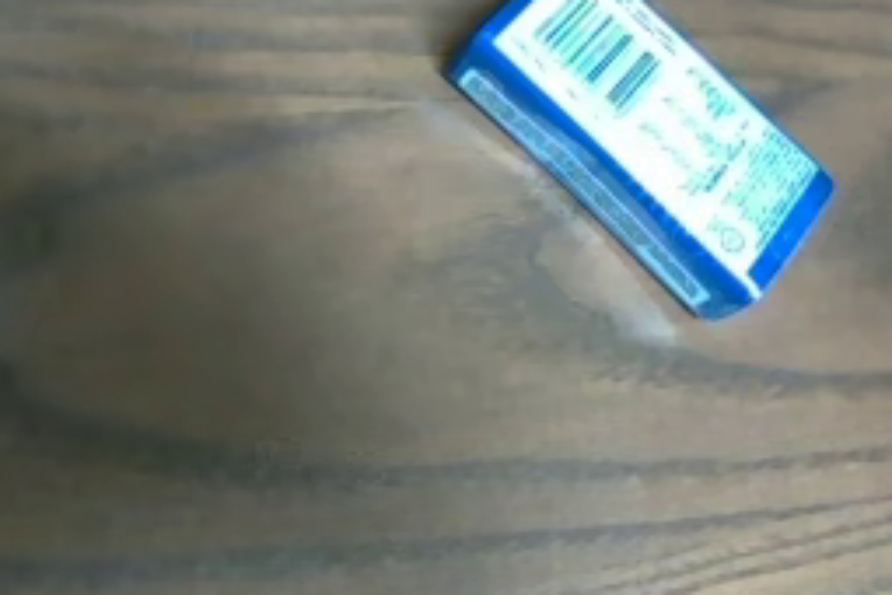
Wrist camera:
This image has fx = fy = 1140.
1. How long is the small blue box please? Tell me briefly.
It comes to about 7.5 centimeters.
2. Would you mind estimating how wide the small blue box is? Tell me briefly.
Probably around 3.9 centimeters.
